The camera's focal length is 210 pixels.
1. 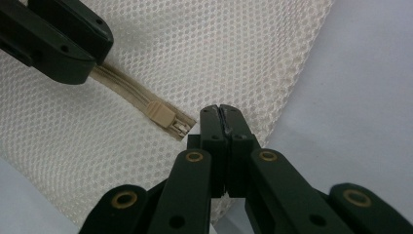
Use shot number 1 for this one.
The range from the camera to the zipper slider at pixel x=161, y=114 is 10.6 centimetres.
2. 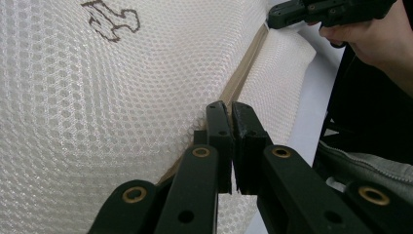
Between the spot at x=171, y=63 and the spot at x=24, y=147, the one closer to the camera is the spot at x=24, y=147.
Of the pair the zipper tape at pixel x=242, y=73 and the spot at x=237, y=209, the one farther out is the zipper tape at pixel x=242, y=73.
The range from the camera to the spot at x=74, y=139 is 9.7 centimetres.
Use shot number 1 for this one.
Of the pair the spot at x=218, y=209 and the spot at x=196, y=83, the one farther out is the spot at x=196, y=83.
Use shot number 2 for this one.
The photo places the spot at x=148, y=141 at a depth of 11.4 centimetres.
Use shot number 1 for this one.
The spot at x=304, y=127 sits 11.0 centimetres from the camera.
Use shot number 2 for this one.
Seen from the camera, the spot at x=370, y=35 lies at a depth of 24.3 centimetres.
